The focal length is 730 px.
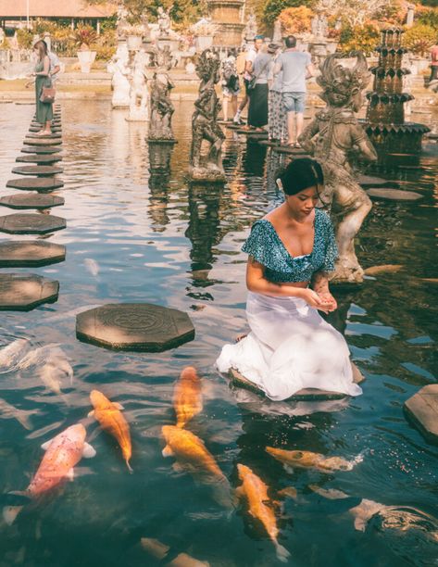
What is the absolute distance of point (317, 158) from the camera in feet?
22.1

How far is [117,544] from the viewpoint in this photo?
10.6ft

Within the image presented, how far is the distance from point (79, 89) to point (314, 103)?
11210mm

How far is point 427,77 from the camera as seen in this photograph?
128 ft

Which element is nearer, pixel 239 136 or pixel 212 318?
pixel 212 318

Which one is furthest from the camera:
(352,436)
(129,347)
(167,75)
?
(167,75)

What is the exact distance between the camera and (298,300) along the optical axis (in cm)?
474

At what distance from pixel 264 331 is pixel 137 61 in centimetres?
1875

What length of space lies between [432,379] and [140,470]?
227 cm

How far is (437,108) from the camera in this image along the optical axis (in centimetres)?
3178

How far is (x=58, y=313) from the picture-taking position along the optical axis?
604 cm

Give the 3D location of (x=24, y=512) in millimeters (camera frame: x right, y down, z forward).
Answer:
(-911, 1074, 3400)

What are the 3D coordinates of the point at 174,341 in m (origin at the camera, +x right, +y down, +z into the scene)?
(-0.33, 0.44, 5.46)

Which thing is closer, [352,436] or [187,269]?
[352,436]

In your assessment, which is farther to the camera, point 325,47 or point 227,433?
point 325,47

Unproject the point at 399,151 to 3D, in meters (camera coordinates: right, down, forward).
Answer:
(4.30, -3.14, 17.30)

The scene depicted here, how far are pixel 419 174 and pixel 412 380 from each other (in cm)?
958

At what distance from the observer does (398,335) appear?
5.76 meters

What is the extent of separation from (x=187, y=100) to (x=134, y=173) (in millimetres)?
19723

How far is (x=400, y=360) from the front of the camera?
529cm

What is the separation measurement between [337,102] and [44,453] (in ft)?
13.8

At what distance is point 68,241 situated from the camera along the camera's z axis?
27.6 feet

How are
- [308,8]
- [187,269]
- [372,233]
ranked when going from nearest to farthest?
[187,269] → [372,233] → [308,8]
